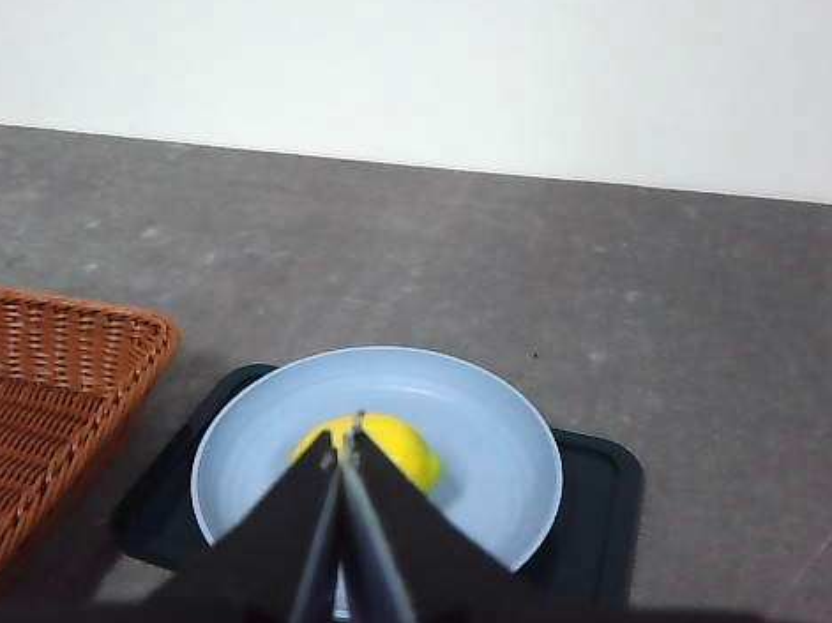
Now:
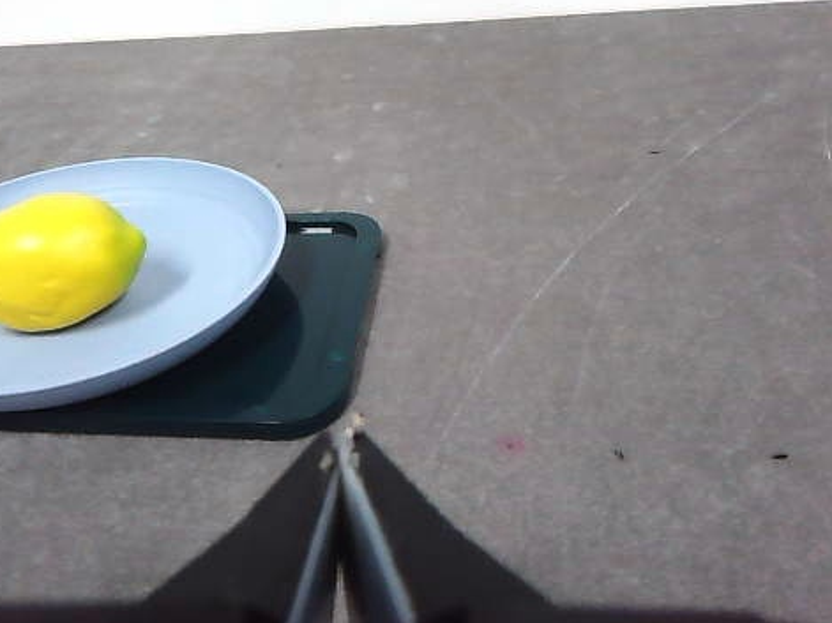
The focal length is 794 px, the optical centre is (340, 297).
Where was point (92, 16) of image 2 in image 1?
[360, 139]
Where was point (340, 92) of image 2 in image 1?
[592, 270]
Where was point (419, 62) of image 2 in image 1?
[671, 243]
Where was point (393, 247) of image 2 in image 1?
[649, 489]
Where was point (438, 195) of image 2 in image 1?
[694, 429]
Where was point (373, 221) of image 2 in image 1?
[634, 458]
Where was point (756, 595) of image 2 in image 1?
out of view
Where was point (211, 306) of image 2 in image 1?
[488, 532]
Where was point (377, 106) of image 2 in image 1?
[629, 297]
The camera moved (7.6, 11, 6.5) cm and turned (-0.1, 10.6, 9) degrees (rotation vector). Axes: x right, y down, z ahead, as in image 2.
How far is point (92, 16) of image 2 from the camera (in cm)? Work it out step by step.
In image 1: (360, 139)
Lens distortion: small
Without the rotation = (360, 139) rotated by (0.1, -10.6, -9) degrees = (187, 146)
Disparity in y = 146 - 16 = 130 px
Pixels from centre = 146 - 297 = -151 px
Depth = (focal length * move down - pixels from centre * move ahead) / disparity = (794 * 11 - (-151) * 6.5) / 130 = (8734 - (-981.5)) / 130 = 9715.5 / 130 = 74.7 cm
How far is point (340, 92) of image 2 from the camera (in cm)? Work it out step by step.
In image 1: (592, 270)
Lens distortion: small
Without the rotation = (592, 270) rotated by (0.1, -10.6, -9) degrees = (431, 243)
Disparity in y = 243 - 92 = 151 px
Pixels from centre = 243 - 297 = -54 px
Depth = (focal length * move down - pixels from centre * move ahead) / disparity = (794 * 11 - (-54) * 6.5) / 151 = (8734 - (-351)) / 151 = 9085 / 151 = 60.2 cm
